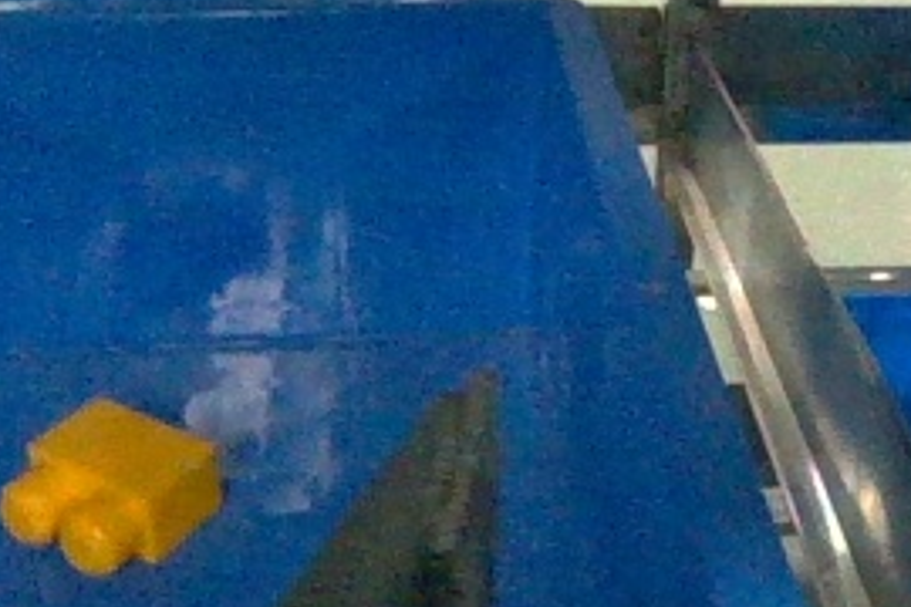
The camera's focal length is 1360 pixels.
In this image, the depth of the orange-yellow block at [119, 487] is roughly 49.9 centimeters.
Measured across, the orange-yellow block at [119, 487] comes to 7.1 centimeters.
